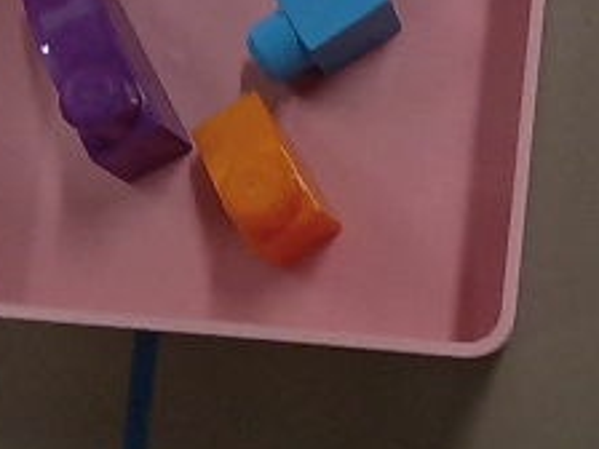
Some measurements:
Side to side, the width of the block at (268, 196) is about 1.3 in.
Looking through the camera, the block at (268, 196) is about 18.1 in away.
